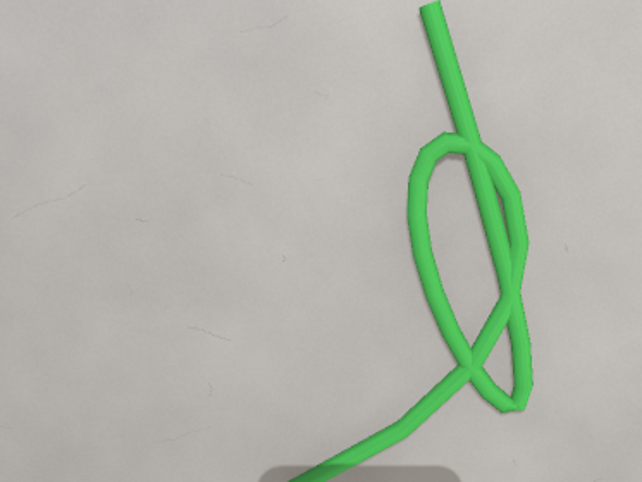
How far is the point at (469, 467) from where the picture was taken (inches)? 8.5
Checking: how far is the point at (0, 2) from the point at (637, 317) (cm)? 19.6
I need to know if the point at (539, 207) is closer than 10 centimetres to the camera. No.
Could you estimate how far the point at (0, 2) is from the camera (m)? 0.202
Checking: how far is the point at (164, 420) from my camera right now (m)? 0.223
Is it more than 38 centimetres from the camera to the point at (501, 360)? No.
